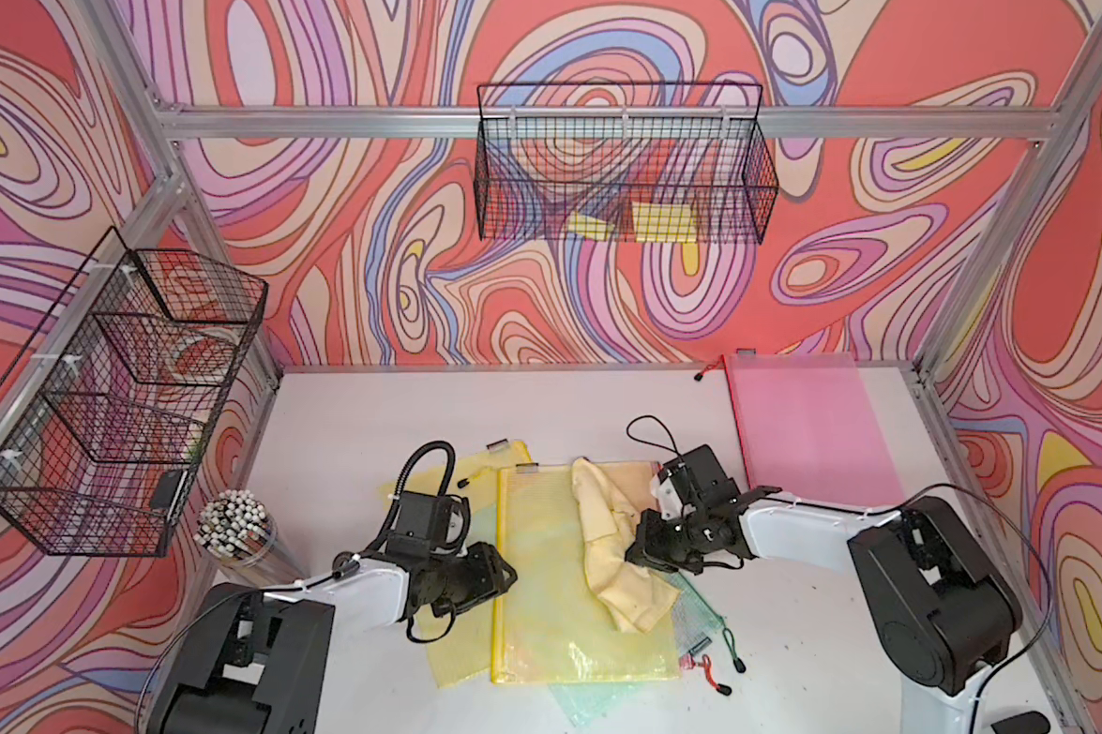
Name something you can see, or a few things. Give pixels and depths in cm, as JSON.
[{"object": "yellow sticky notes", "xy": [676, 225], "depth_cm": 84.6}]
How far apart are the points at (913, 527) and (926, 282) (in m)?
0.716
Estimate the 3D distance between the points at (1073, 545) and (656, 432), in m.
0.587
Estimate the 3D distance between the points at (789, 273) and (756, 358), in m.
0.175
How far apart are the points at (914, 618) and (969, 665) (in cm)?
6.2
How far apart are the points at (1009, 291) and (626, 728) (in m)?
0.860
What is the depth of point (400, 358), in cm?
125.1
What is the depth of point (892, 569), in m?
0.534
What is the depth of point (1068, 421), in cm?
92.0
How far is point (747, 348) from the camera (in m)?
1.244
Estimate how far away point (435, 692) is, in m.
0.875
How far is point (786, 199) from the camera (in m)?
1.031
